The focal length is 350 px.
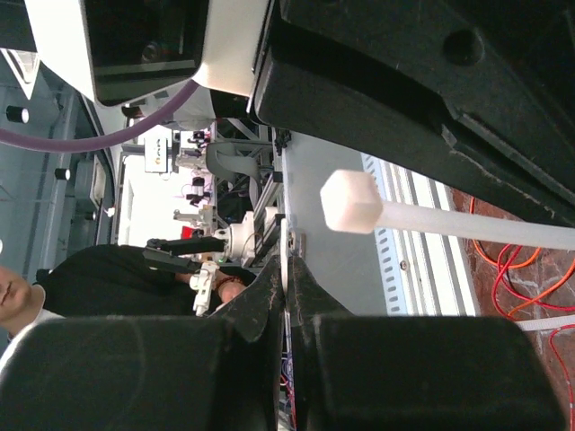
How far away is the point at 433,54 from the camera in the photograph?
3.10 inches

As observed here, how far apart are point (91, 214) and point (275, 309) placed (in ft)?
15.057

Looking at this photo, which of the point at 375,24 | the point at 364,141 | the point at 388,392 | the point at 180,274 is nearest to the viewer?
the point at 388,392

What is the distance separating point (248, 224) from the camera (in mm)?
1046

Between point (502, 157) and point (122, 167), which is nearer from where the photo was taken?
point (502, 157)

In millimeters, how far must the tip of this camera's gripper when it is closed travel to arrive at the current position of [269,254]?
818

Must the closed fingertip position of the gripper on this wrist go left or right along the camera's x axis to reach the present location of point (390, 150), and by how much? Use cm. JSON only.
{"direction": "right", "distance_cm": 3.4}

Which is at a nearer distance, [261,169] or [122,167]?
[261,169]

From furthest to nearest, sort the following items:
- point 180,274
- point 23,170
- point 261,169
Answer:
point 23,170, point 261,169, point 180,274

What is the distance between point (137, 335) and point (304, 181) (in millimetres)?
654

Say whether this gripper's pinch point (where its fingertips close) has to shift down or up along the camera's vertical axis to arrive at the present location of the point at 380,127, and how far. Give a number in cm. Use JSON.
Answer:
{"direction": "up", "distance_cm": 4.3}

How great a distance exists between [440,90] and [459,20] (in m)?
0.015

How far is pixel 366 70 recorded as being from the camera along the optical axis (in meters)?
0.093

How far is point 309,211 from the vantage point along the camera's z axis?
0.650 meters

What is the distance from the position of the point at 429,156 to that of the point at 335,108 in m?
0.029

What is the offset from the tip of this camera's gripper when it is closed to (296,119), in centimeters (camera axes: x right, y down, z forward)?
(0.7, -4.7, -4.5)

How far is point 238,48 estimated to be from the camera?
0.374 feet

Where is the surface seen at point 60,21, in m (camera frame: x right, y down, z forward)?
(-0.055, -0.047, 0.084)

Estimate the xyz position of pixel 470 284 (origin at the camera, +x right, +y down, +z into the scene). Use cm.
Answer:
(14.4, 5.3, 28.0)

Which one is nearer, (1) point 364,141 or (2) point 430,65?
(2) point 430,65

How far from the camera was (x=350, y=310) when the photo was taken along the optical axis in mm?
478

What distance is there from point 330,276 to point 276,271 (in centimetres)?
44.5

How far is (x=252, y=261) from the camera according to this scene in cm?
104.4

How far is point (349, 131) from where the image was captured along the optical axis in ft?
0.334

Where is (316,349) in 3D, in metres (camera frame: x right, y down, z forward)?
(0.003, 0.014, 0.037)

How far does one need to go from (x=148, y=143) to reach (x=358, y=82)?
3.517 m

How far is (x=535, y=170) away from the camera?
0.264 ft
